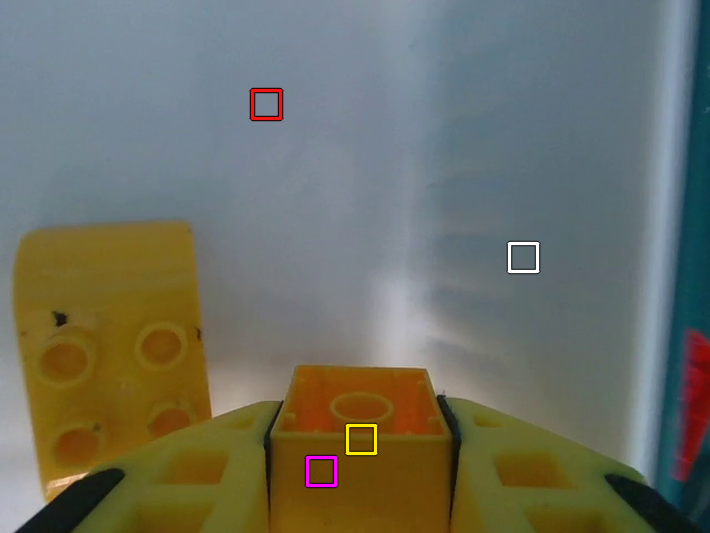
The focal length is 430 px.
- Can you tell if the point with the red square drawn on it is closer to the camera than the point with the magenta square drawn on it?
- Nope
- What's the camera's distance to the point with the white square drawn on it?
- About 0.101 m
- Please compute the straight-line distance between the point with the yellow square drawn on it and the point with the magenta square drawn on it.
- About 0.008 m
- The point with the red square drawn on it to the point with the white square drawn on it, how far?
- About 0.073 m
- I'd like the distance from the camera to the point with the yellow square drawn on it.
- About 0.067 m
